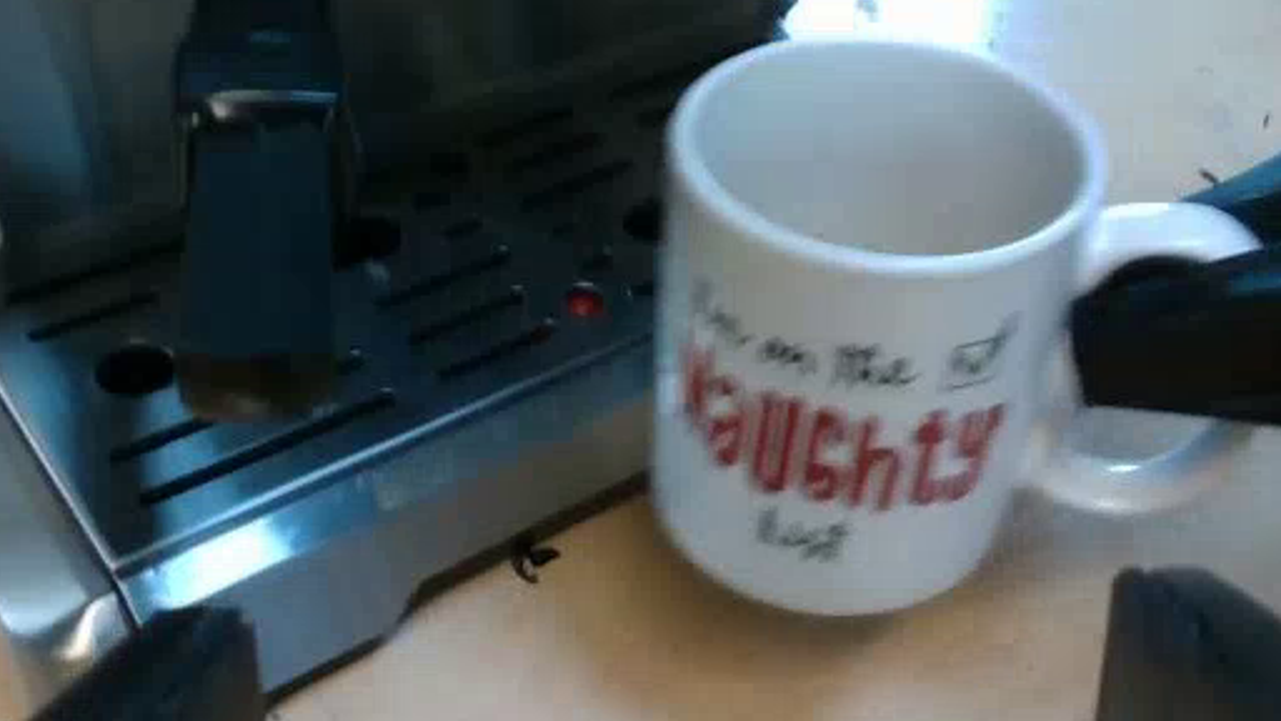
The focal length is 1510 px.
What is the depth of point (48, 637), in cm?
32.1
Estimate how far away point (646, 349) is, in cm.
39.6
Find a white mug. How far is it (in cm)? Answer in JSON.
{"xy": [876, 324], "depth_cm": 27.7}
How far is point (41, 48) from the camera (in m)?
0.36
